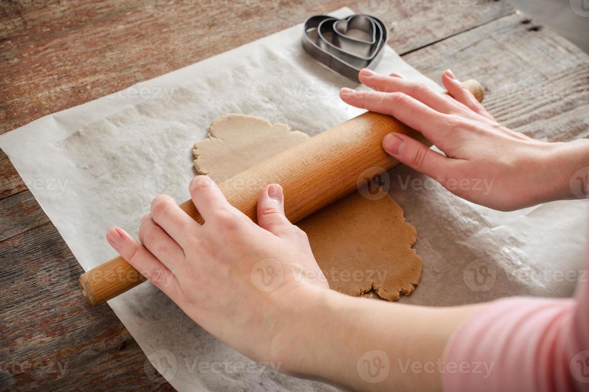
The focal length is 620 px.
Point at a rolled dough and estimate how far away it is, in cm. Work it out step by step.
Position in the image: (334, 229)
Opposite edges: (212, 123), (415, 285)
Span in the image = sqrt((415 - 212)^2 + (285 - 123)^2) = 260 px
Real span ≈ 20.6 cm
Depth = focal length * real span / span in the image = 620 * 20.6 / 260 = 49.1 cm
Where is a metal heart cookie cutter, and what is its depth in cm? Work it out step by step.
Position in the image: (345, 42)
Opposite edges: (303, 38), (385, 45)
Span in the image = sqrt((385 - 303)^2 + (45 - 38)^2) = 82 px
Real span ≈ 8.3 cm
Depth = focal length * real span / span in the image = 620 * 8.3 / 82 = 62.8 cm
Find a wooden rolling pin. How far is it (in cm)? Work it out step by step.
Position in the image: (297, 180)
Opposite edges: (82, 289), (480, 86)
Span in the image = sqrt((480 - 82)^2 + (289 - 86)^2) = 447 px
Real span ≈ 34.1 cm
Depth = focal length * real span / span in the image = 620 * 34.1 / 447 = 47.3 cm
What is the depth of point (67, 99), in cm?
55.4
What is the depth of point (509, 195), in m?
0.455
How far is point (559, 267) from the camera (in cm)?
47.8
